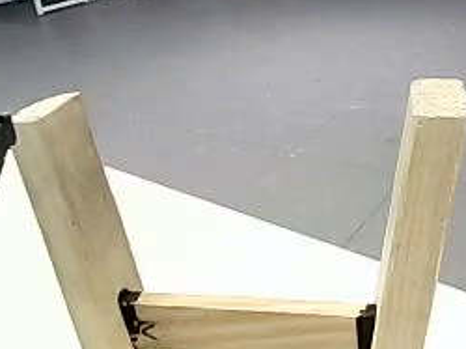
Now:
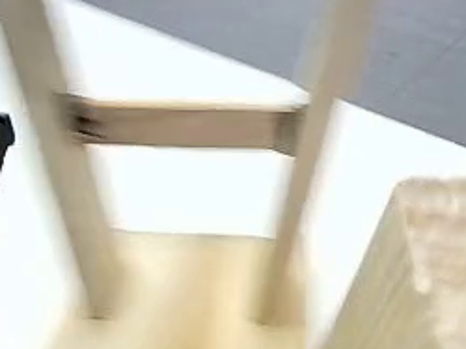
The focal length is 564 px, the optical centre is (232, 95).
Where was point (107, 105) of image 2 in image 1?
moved
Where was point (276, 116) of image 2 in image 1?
moved
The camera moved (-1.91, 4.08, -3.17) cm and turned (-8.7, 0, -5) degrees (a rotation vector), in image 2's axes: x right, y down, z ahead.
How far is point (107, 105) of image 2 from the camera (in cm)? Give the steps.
Same point in image 1: it moved, so can't triangulate
Estimated depth ≈ 21.9 cm
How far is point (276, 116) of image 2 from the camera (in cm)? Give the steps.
Same point in image 1: it moved, so can't triangulate
Estimated depth ≈ 21.7 cm
